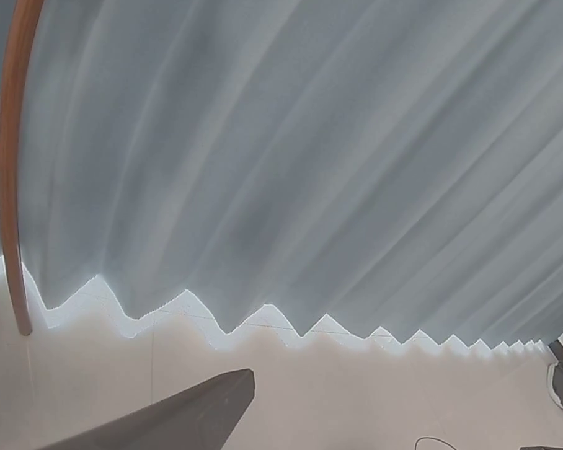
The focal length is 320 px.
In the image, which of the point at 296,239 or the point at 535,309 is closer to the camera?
the point at 296,239

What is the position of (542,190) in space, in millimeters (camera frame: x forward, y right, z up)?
(592, 615, 82)

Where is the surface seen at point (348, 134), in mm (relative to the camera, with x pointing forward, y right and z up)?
(457, 93, 133)

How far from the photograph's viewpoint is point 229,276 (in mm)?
671

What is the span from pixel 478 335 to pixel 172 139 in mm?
1239

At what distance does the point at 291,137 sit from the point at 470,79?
33.3 centimetres

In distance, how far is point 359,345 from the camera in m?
0.92

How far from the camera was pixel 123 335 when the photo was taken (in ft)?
2.13

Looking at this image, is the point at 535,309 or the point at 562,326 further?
the point at 562,326

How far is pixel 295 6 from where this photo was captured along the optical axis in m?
0.32

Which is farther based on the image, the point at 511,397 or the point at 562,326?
the point at 562,326

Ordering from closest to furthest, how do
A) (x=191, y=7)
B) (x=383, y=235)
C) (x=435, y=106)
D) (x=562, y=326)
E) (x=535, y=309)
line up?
(x=191, y=7), (x=435, y=106), (x=383, y=235), (x=535, y=309), (x=562, y=326)

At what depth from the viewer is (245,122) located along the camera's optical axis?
44.8cm

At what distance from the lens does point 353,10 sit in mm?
373

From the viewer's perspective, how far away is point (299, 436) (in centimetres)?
63.7

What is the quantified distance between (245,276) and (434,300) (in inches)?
21.99

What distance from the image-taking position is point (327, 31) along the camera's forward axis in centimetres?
38.9

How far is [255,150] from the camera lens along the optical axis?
0.51m

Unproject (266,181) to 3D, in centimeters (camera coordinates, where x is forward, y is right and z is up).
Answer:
(55.6, -2.6, 7.2)

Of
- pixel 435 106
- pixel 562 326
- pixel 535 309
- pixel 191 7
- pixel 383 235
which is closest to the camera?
pixel 191 7

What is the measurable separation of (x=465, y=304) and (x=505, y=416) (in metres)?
0.53

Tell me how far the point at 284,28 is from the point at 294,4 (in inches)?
1.30

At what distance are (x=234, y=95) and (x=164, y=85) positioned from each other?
0.429 feet
